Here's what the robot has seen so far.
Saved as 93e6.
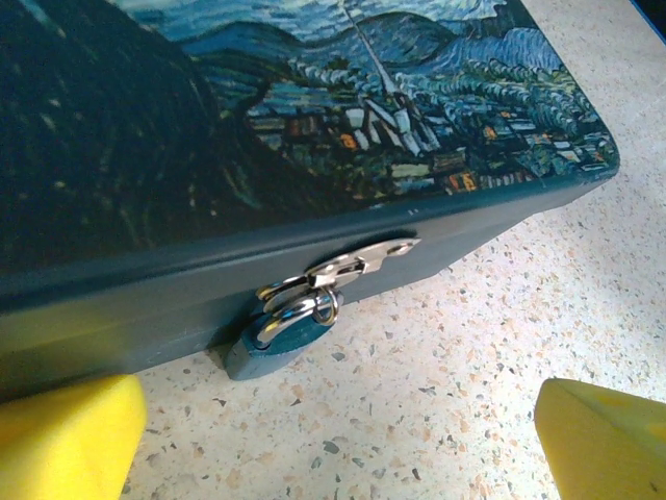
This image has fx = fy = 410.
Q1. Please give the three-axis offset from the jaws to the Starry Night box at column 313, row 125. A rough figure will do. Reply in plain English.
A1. It's 0 cm left, 6 cm up and 0 cm forward.

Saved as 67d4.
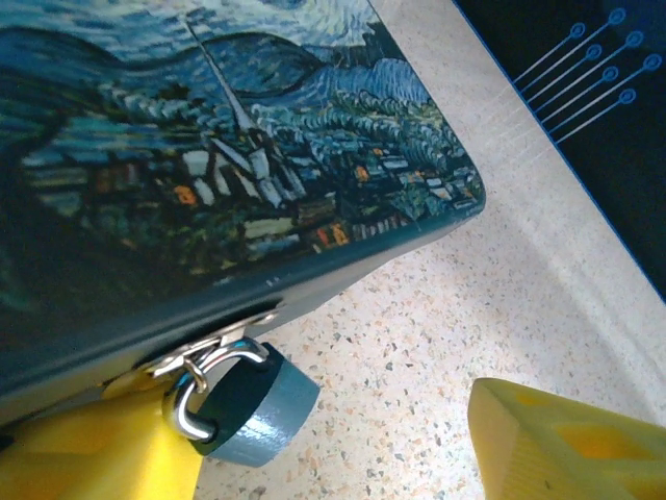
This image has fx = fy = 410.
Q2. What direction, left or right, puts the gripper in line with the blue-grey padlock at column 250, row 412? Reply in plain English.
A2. Left, I think.

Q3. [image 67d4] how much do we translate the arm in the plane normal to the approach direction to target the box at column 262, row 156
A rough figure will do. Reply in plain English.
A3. Adjust 1 cm left and 5 cm up.

